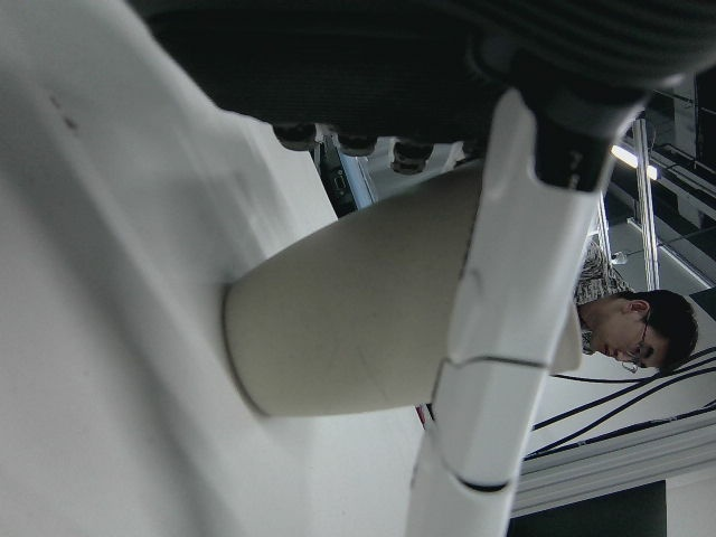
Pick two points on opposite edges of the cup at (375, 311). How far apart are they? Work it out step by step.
True size ≈ 6.3 cm
Opposite edges: (336, 221), (416, 404)
Size in pixels = sqrt((416 - 336)^2 + (404 - 221)^2) = 200 px
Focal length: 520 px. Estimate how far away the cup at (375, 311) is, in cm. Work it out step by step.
Distance from the camera = focal length * true size / size in pixels = 520 * 6.3 / 200 = 16.4 cm
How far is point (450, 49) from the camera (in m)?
0.08
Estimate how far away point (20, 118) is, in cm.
11.1
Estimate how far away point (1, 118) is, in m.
0.10
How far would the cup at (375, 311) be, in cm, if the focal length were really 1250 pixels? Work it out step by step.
Distance from the camera = focal length * true size / size in pixels = 1250 * 6.3 / 200 = 39.4 cm
